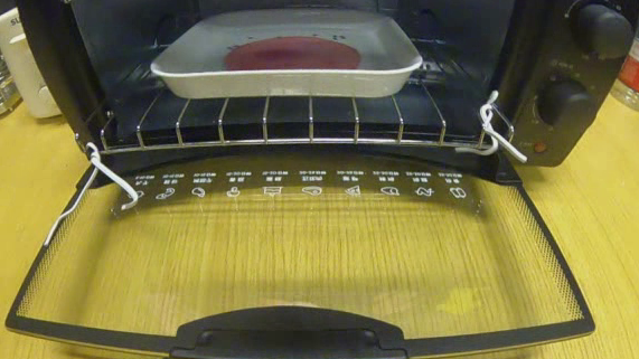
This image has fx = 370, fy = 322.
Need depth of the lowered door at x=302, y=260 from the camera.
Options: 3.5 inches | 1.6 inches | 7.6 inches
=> 7.6 inches
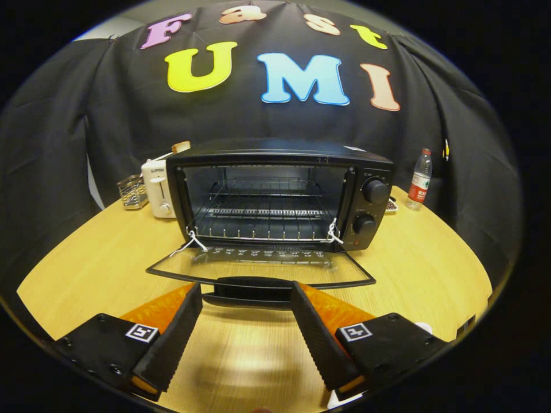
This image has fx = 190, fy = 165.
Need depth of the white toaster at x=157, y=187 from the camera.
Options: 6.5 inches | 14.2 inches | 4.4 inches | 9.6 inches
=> 14.2 inches
